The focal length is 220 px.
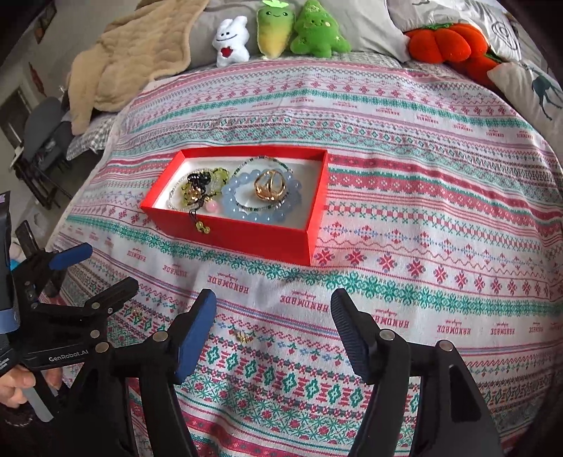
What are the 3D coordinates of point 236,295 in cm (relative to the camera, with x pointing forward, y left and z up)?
(19.1, 3.5, -5.3)

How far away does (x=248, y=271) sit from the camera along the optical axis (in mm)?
194

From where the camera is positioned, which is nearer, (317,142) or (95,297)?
(95,297)

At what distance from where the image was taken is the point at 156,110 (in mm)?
438

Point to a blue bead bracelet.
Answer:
(232, 204)

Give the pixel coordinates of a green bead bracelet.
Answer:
[186, 191]

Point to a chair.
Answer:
[38,140]

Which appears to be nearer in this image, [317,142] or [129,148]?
[317,142]

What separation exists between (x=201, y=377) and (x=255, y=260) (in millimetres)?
121

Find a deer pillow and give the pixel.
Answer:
(535, 88)

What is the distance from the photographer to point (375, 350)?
66 millimetres

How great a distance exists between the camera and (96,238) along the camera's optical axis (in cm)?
26.7

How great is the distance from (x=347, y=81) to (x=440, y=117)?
7.07 inches

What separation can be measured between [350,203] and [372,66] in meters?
0.343

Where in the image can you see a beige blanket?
(133, 59)

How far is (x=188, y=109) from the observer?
15.61 inches

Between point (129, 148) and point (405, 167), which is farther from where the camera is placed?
point (129, 148)

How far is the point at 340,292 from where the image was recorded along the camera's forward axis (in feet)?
0.350

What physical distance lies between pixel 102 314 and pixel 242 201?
0.155 meters

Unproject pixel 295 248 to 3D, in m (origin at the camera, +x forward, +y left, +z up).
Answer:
(0.170, -0.016, -0.009)

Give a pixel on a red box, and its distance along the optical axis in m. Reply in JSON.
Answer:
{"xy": [246, 239], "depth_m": 0.182}

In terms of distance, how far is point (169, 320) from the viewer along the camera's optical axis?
191 millimetres

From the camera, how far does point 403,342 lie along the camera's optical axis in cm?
6.5
